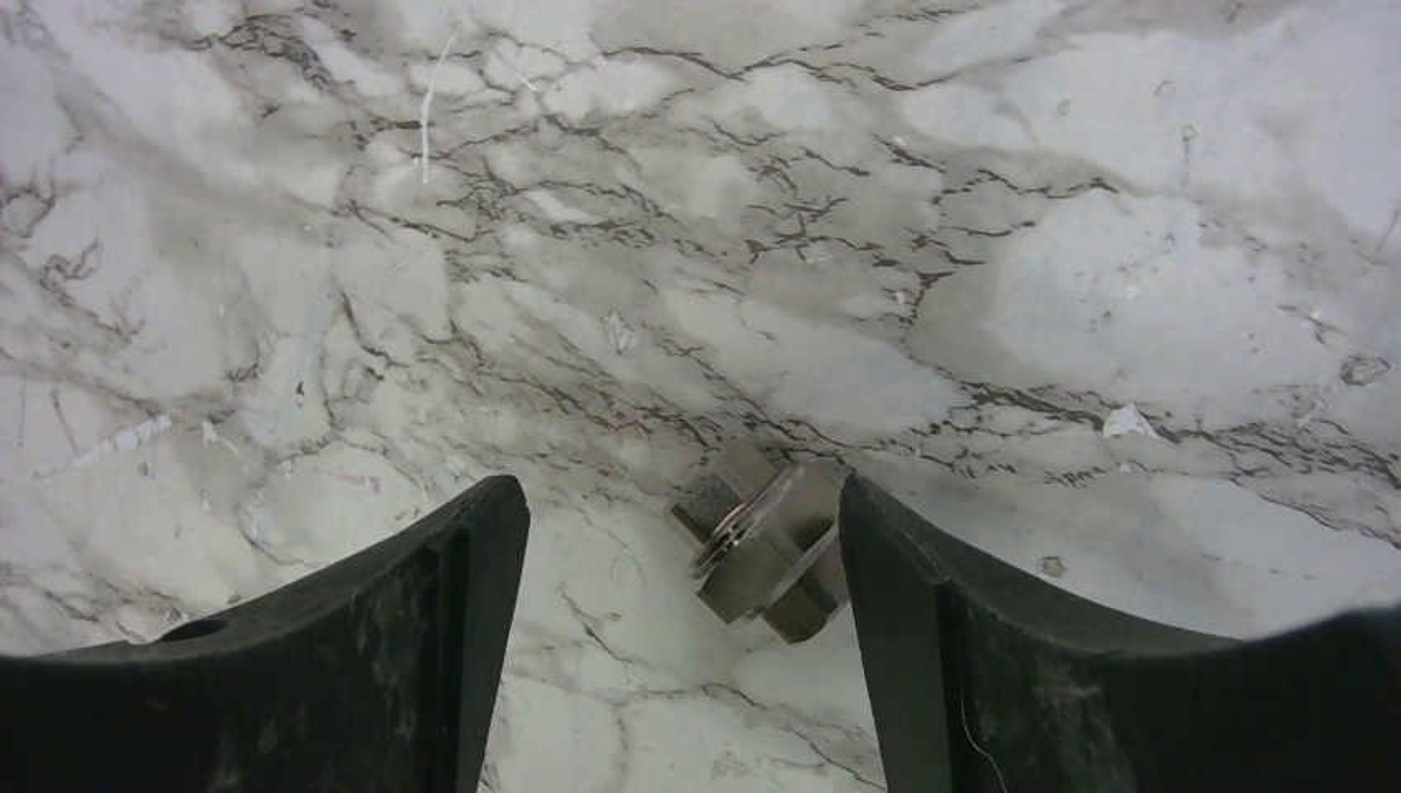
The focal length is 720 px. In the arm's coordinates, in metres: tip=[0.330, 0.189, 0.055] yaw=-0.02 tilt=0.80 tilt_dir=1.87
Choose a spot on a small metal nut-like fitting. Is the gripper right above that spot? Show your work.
Small metal nut-like fitting: at (750, 516)
Where the gripper would land: (726, 459)
Gap right in the picture: about 0.010 m
Gap up in the picture: about -0.009 m
Picture right, in the arm's axes = (cos(yaw), sin(yaw)) = (cos(-0.02), sin(-0.02)) = (1.000, -0.020)
Picture up, in the arm's axes = (-sin(yaw), cos(yaw)) = (0.020, 1.000)
Move = gap right * picture right + gap up * picture up = 0.010 * (1.000, -0.020) + (-0.009) * (0.020, 1.000) = (0.010, -0.009) m
Goal = tip + move = (0.330, 0.189) + (0.010, -0.009) = (0.340, 0.180) m
Distance to move = sqrt(0.010^2 + (-0.009)^2) = 0.013 m
Lined up (within 0.02 m)? 0.013 < 0.02, so yes
